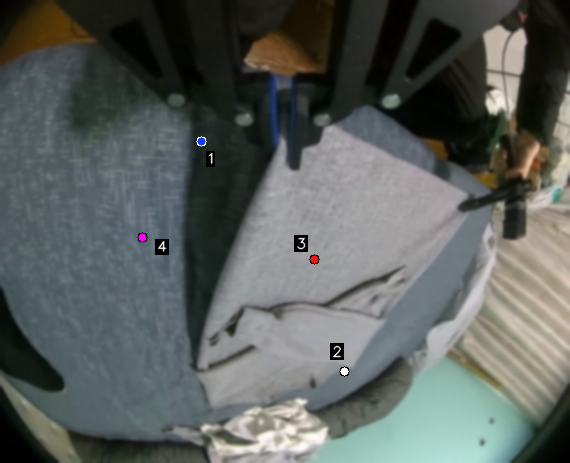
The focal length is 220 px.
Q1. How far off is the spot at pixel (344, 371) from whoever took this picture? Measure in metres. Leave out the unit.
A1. 0.617

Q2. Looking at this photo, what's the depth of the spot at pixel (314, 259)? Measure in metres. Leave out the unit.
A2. 0.257

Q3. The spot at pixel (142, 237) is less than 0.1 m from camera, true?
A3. no

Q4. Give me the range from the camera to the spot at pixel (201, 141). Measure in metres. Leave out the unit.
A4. 0.182

